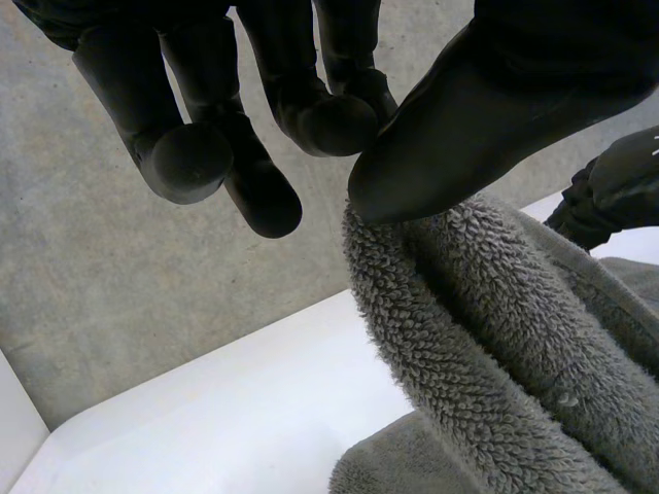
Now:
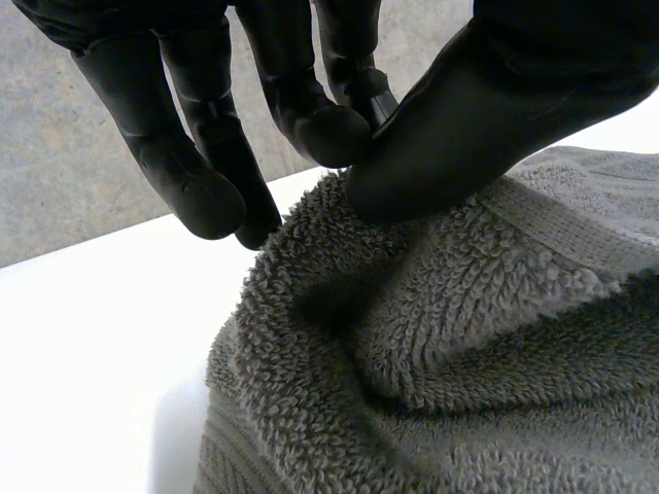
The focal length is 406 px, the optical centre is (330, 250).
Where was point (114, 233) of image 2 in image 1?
[211, 353]
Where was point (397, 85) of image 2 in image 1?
hidden
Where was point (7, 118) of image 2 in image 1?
[131, 271]
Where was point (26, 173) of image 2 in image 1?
[143, 311]
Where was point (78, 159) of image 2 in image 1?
[181, 295]
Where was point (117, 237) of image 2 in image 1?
[215, 358]
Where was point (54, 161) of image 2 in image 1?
[163, 299]
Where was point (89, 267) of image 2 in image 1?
[198, 392]
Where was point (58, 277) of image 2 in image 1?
[174, 403]
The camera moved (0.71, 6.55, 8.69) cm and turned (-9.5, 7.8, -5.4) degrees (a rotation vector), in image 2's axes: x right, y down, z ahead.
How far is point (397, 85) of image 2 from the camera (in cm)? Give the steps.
Same point in image 1: hidden, so can't triangulate
Estimated depth: about 72.2 cm
